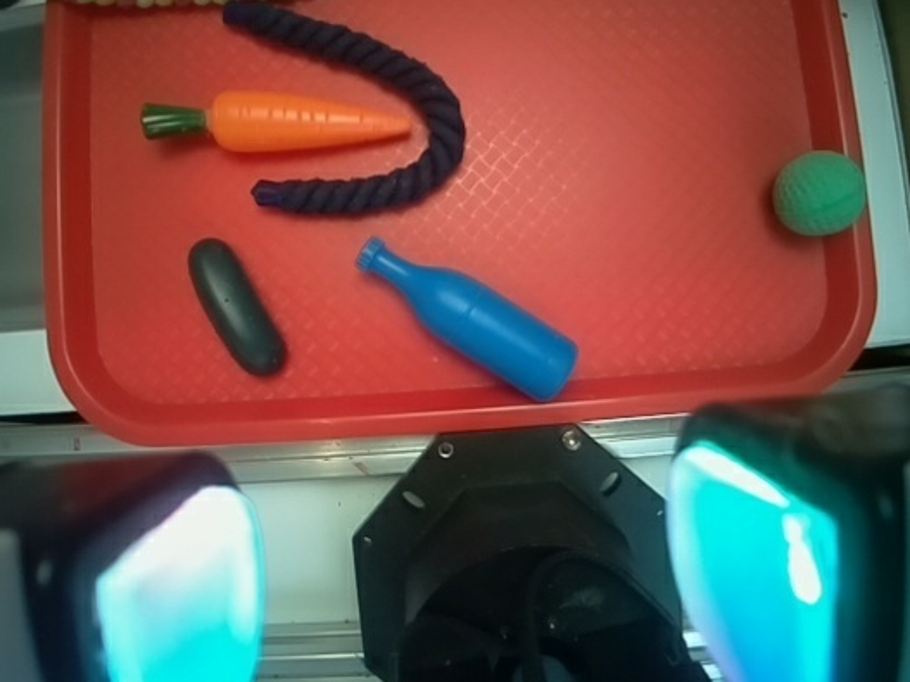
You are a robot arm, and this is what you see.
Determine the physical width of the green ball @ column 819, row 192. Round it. About 4 centimetres
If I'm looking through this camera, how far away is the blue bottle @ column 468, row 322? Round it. About 26 centimetres
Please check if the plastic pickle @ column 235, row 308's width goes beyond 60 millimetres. No
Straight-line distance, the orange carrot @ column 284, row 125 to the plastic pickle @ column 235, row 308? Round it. About 9 centimetres
